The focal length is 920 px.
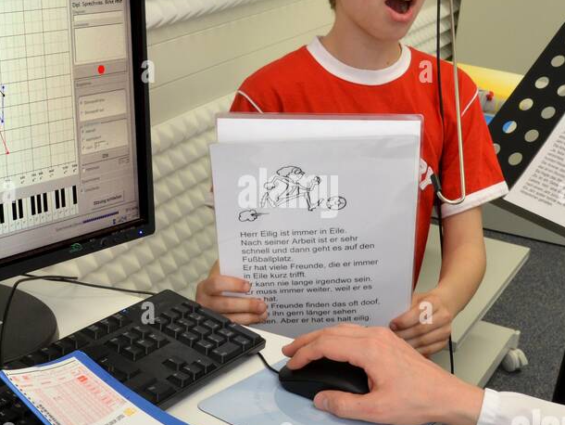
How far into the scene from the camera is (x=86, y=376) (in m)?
0.94

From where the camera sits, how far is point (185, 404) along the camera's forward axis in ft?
3.23

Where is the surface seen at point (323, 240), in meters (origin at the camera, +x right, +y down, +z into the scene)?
(0.05, 0.04, 1.18)

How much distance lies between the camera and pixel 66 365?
95 centimetres

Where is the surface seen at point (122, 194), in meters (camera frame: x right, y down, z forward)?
(-0.21, -0.02, 1.20)

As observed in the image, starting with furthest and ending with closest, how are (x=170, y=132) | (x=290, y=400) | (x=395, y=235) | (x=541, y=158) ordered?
(x=170, y=132), (x=541, y=158), (x=395, y=235), (x=290, y=400)

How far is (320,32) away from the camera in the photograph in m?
2.56

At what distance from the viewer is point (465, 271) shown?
5.41 ft

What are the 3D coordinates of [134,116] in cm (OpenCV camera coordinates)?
(-19, -12, 118)

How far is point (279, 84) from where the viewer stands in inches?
67.7

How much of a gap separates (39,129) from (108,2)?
0.59 ft

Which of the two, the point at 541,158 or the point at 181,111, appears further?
the point at 181,111

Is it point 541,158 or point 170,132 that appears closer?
point 541,158

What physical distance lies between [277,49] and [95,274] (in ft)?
2.84

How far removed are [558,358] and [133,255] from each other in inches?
63.2

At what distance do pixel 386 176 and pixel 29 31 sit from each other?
18.1 inches

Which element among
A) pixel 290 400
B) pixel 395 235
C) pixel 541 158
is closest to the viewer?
pixel 290 400

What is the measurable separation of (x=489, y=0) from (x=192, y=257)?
208 centimetres

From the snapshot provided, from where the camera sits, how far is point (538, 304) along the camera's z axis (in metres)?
3.26

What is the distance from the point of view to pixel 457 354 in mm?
2156

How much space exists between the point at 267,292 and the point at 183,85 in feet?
2.78

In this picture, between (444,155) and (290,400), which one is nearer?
(290,400)

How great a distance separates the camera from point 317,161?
113 cm
